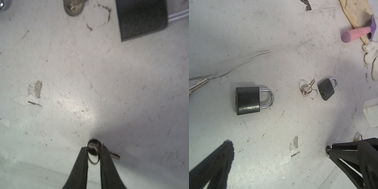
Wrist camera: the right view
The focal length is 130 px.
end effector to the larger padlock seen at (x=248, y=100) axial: 6.9 centimetres
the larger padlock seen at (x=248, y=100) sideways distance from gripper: 6.0 centimetres left
